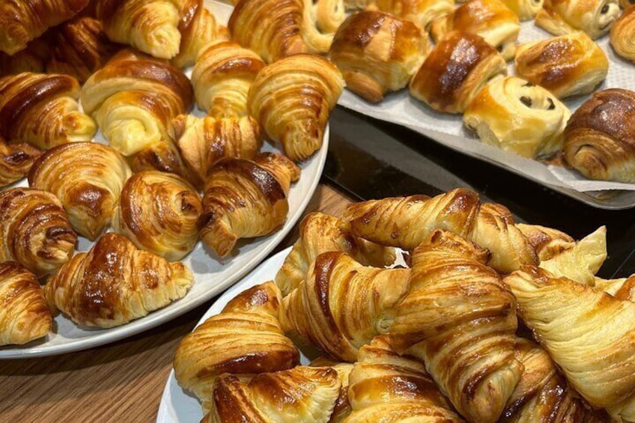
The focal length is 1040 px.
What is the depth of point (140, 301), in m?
0.71
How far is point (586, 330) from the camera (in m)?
0.54
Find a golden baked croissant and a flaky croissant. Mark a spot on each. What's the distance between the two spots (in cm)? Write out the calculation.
Golden baked croissant: at (445, 217), depth ≈ 60.2 cm
Flaky croissant: at (114, 284), depth ≈ 70.5 cm
Offset across the image ≈ 21.7 cm
Depth offset = 70.5 - 60.2 = 10.3 cm
Total distance = sqrt(offset across the image^2 + depth offset^2) = sqrt(21.7^2 + 10.3^2) = 24.0 cm
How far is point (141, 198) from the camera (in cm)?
76.0
